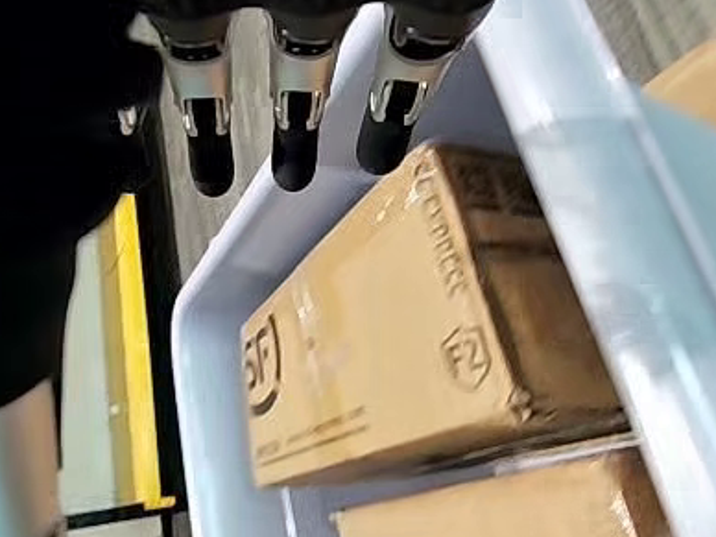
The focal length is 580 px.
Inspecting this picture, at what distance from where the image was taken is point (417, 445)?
0.299 metres

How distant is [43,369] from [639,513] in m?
0.236

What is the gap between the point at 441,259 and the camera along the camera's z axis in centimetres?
27.8

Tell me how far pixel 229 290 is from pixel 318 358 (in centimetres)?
13.4

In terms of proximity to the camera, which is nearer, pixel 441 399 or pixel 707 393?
pixel 707 393

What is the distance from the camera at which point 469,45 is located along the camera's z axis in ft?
0.831

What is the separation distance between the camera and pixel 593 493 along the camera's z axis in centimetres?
24.8

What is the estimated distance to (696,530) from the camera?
0.157 metres

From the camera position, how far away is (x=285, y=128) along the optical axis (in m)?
0.152

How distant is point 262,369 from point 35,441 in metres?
0.385

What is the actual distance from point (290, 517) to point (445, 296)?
0.297 m

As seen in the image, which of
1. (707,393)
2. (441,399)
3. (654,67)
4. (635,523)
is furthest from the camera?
(654,67)

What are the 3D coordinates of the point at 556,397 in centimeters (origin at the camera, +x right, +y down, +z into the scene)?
(7.8, 5.2, 25.1)

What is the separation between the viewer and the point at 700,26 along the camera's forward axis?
1.969 feet

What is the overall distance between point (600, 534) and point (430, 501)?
4.32 inches

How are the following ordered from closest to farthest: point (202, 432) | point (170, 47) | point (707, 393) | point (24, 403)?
point (24, 403) → point (170, 47) → point (707, 393) → point (202, 432)

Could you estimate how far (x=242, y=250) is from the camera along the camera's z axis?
0.428 metres

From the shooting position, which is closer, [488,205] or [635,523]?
[635,523]

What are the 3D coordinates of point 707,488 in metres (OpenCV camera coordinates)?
(0.083, 0.054, 0.157)

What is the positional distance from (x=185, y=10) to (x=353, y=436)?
0.279m

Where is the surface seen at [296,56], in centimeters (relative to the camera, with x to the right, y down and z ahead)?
(-1.4, -4.6, 12.7)

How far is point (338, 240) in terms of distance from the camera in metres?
0.356

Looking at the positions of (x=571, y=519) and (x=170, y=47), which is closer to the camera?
(x=170, y=47)
